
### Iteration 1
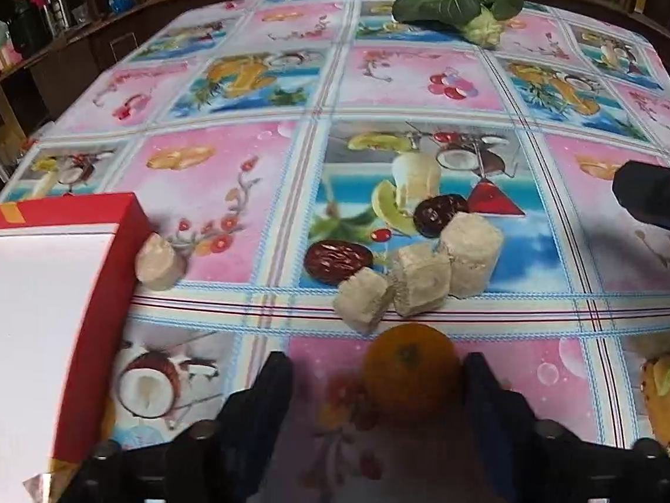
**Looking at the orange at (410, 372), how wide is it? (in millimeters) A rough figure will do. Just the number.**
31


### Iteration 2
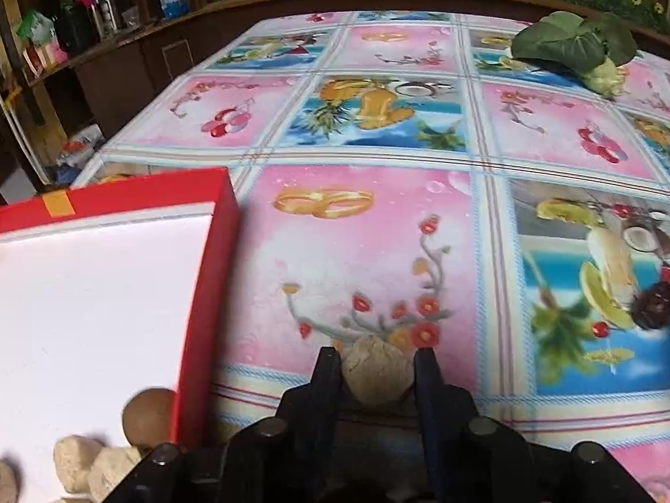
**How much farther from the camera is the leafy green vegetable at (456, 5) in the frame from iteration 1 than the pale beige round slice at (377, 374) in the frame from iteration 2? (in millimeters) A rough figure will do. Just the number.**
189

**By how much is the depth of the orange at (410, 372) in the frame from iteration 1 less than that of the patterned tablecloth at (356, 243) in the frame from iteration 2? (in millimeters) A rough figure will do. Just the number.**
64

